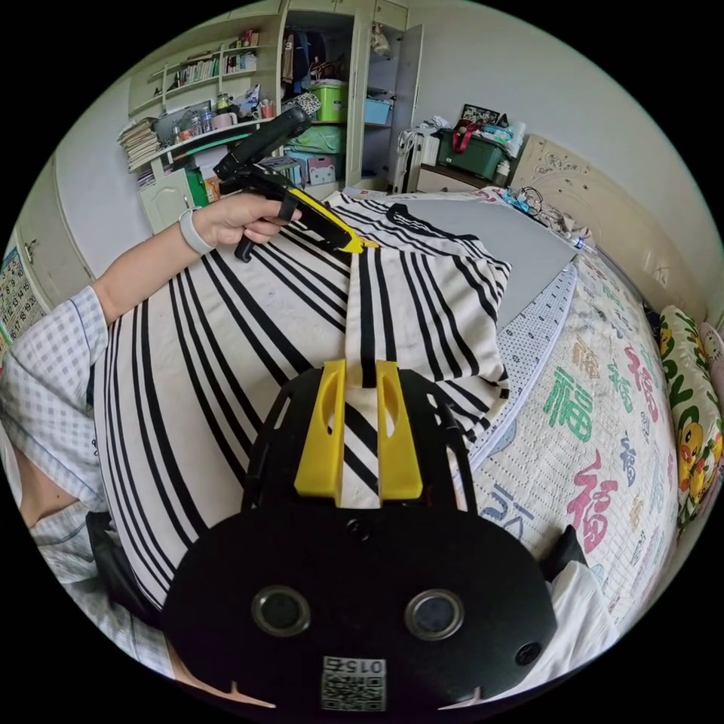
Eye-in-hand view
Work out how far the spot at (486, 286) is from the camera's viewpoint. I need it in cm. 28.4
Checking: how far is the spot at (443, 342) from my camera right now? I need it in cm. 24.0
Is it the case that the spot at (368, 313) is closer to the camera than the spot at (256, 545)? No
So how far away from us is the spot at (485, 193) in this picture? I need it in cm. 99.1
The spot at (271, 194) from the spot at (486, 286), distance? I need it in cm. 34.1
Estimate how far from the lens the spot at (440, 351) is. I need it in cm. 23.2
